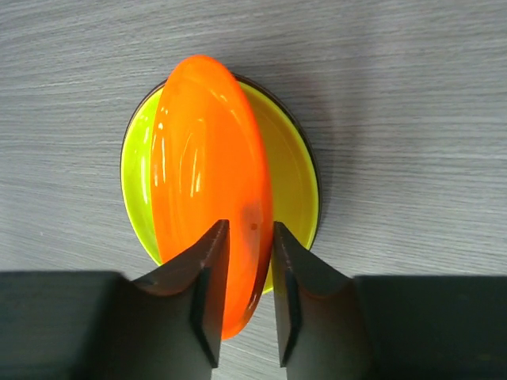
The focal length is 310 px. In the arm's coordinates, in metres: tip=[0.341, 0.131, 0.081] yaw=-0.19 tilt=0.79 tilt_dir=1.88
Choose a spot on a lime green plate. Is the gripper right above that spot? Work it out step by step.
Lime green plate: pixel (289, 174)
Spot straight below the gripper: (248, 227)
Gap right in the image ≈ 0.007 m
Gap up in the image ≈ 0.022 m
Image right, in the arm's axes = (cos(yaw), sin(yaw)) = (cos(-0.19), sin(-0.19)) = (0.982, -0.189)
Image up, in the arm's axes = (-sin(yaw), cos(yaw)) = (0.189, 0.982)
Move = gap right · image right + gap up · image up = 0.007 · (0.982, -0.189) + 0.022 · (0.189, 0.982) = (0.011, 0.020) m
Goal = tip + move = (0.341, 0.131) + (0.011, 0.020) = (0.352, 0.151) m
Distance to move = √(0.011² + 0.020²) = 0.023 m
Lined up (within 0.02 m)? 0.023 ≥ 0.02, so no
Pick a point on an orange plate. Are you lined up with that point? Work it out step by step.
Orange plate: pixel (198, 142)
Spot straight below the gripper: (248, 227)
Gap right in the image ≈ -0.040 m
Gap up in the image ≈ 0.038 m
Image right, in the arm's axes = (cos(yaw), sin(yaw)) = (cos(-0.19), sin(-0.19)) = (0.982, -0.189)
Image up, in the arm's axes = (-sin(yaw), cos(yaw)) = (0.189, 0.982)
Move = gap right · image right + gap up · image up = -0.040 · (0.982, -0.189) + 0.038 · (0.189, 0.982) = (-0.032, 0.045) m
Goal = tip + move = (0.341, 0.131) + (-0.032, 0.045) = (0.309, 0.176) m
Distance to move = √((-0.032)² + 0.045²) = 0.055 m
Lined up (within 0.02 m)? 0.055 ≥ 0.02, so no
